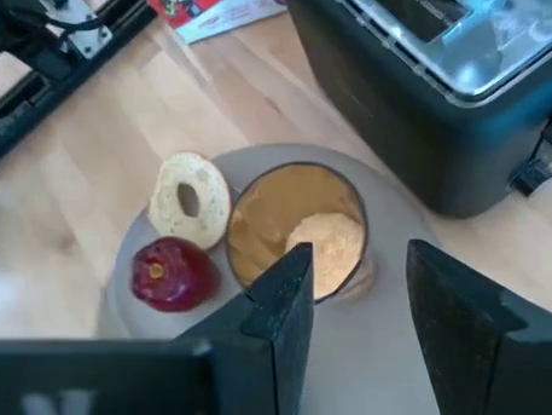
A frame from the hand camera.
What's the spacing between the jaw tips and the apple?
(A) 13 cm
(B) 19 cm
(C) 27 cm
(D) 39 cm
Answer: C
